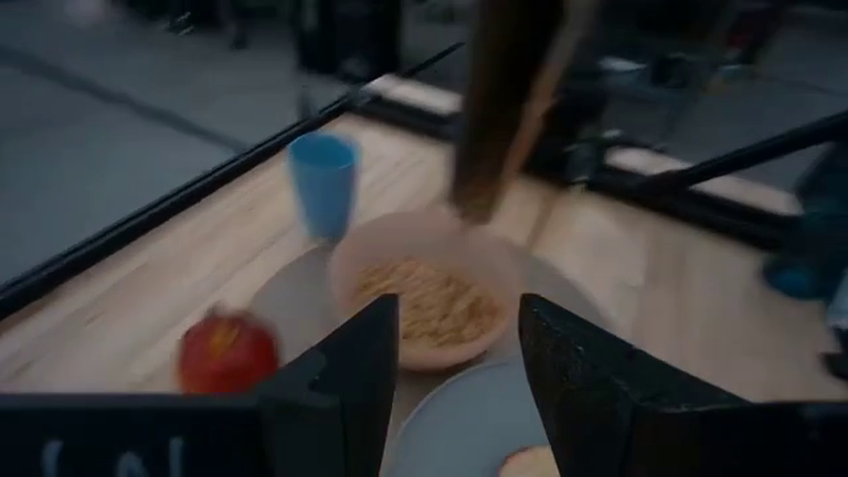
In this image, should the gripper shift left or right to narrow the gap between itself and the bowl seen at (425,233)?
left

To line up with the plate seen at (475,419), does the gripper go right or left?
right

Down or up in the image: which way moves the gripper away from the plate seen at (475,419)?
up

